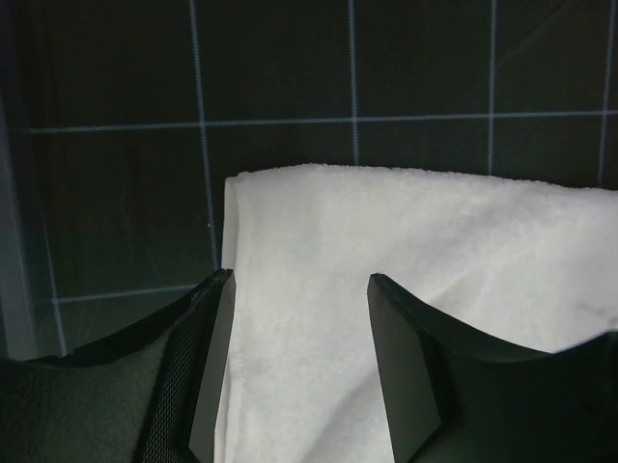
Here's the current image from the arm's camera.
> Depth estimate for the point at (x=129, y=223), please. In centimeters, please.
24.7 centimeters.
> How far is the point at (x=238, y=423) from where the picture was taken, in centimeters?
Estimated at 26.4 centimeters.
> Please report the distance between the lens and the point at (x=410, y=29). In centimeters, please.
It's about 26.4 centimeters away.
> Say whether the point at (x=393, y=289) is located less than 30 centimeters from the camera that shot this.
Yes
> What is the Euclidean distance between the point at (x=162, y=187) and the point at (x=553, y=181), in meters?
The distance is about 0.300 meters.
